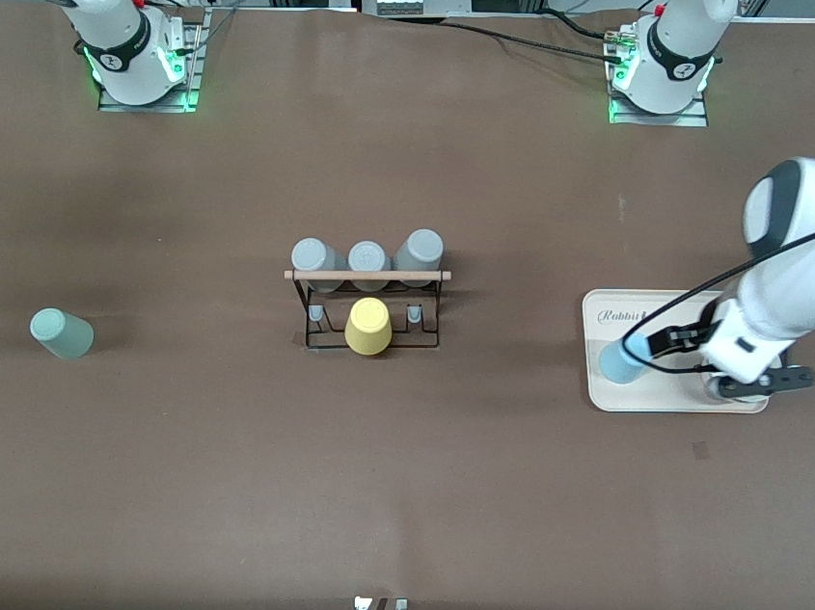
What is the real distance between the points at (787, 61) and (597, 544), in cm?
106.7
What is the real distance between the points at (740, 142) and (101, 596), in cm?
140.2
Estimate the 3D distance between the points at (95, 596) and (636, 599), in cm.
83.4
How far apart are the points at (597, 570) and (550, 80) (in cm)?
93.6
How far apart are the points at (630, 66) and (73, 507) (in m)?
1.30
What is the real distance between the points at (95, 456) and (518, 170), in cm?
91.9
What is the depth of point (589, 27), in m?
1.29
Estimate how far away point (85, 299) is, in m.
1.14
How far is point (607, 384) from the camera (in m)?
1.08
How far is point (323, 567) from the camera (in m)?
0.99
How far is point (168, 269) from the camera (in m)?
1.15
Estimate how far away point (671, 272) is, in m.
1.15
